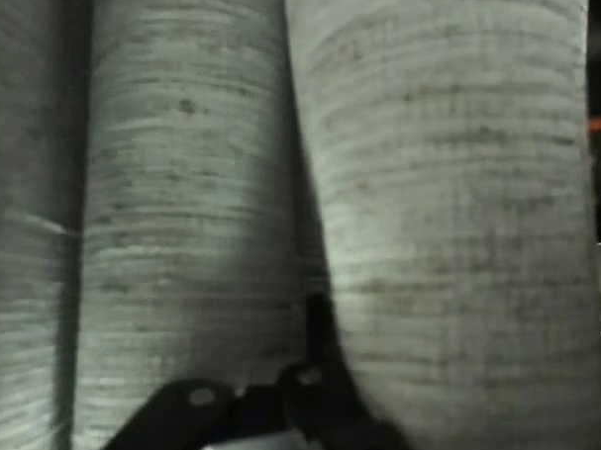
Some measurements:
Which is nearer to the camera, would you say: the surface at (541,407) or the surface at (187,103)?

the surface at (541,407)

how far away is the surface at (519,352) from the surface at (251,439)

roughly 0.044 m

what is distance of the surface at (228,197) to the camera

roughly 0.143 m

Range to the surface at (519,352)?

roughly 0.111 m

